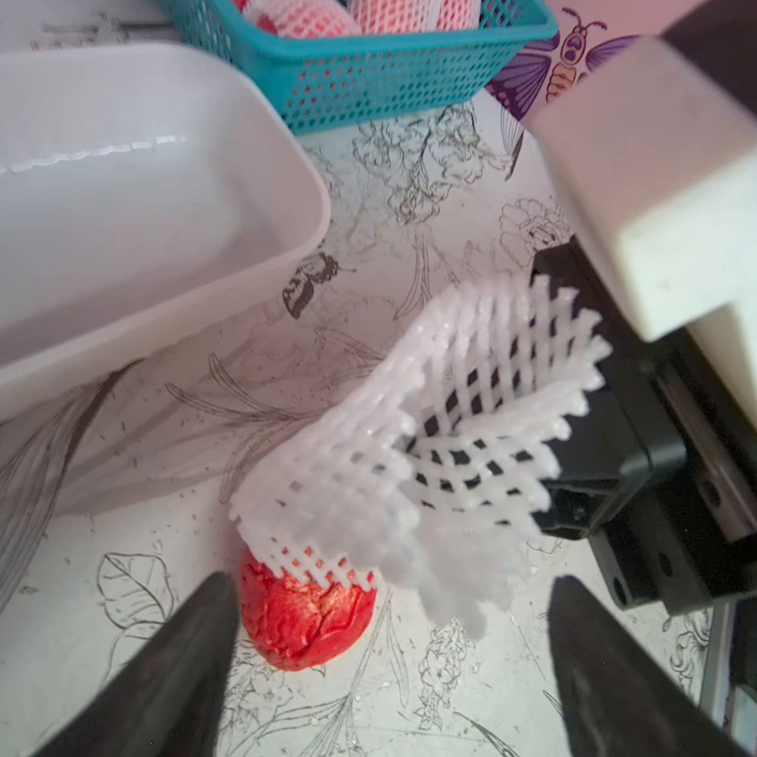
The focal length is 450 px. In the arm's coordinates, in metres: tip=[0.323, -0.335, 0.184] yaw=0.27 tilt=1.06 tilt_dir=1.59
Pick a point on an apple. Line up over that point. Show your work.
Apple: at (306, 618)
Going straight down, the gripper lands at: (285, 617)
Error right in the picture ≈ 0.009 m
Error up in the picture ≈ 0.000 m
Picture right, in the arm's axes = (cos(yaw), sin(yaw)) = (cos(0.27), sin(0.27)) = (0.964, 0.267)
Picture up, in the arm's axes = (-sin(yaw), cos(yaw)) = (-0.267, 0.964)
Move = error right × picture right + error up × picture up = 0.009 × (0.964, 0.267) + 0.000 × (-0.267, 0.964) = (0.009, 0.002) m
New position = tip + move = (0.323, -0.335) + (0.009, 0.002) = (0.332, -0.333) m
Length of the move = √(0.009² + 0.002²) = 0.009 m
Lined up to begin with (within 0.02 m)? 0.009 < 0.02, so yes
